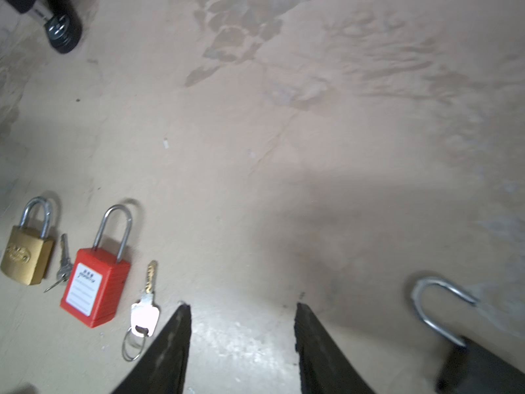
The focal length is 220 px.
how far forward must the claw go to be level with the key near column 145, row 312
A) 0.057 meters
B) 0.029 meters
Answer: A
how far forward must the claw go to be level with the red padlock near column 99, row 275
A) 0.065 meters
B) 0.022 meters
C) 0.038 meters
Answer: A
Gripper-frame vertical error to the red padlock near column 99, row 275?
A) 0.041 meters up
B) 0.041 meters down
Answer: B
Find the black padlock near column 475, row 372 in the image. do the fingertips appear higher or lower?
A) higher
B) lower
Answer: A
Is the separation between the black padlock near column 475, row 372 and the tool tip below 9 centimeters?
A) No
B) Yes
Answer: A
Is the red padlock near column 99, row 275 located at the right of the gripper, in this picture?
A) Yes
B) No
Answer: B
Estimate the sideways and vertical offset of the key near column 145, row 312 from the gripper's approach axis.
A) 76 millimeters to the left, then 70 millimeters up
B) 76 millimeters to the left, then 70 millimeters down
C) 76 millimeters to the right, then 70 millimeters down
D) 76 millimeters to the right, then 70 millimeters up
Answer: B
